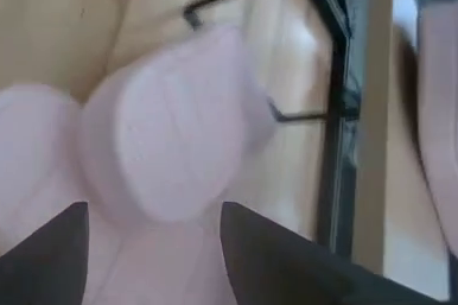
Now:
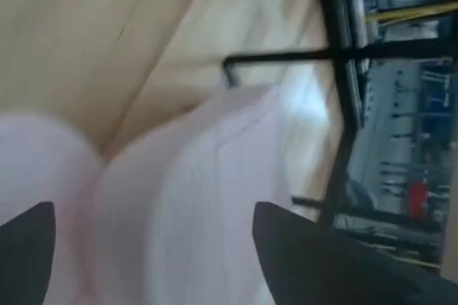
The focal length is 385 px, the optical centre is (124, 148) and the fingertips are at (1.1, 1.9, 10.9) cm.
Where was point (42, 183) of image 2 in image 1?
[46, 135]
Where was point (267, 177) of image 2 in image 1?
[228, 91]
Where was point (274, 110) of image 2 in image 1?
[230, 36]
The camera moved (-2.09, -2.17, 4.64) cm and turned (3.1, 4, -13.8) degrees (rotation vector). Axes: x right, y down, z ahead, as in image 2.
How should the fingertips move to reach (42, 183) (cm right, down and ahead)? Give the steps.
In image 1: (46, 135)
Lens distortion: small
Without the rotation = (46, 135) rotated by (-3.1, -4, 13.8) degrees = (21, 134)
Disparity in y = 134 - 183 = -49 px
Pixels from centre = 134 - 148 = -14 px
Depth = (focal length × move down - pixels from centre × move ahead) / disparity = (385 × (-2.17) - (-14) × 4.64) / (-49) = (-835.45 - (-64.96)) / (-49) = -770.49 / (-49) = 15.7 cm
Right of the camera = (x - centre x) × depth / focal length = (42 - 124) × 15.7 / 385 = -3.3 cm
Down from the camera = (y - centre y) × depth / focal length = (183 - 148) × 15.7 / 385 = 1.4 cm
From the fingertips = (right, down, depth) - fingertips = (-3.3, 1.4, 15.7) - (1.1, 1.9, 10.9) = (-4.4, -0.5, 4.8) cm
Would closing now pinch that exact spot? no
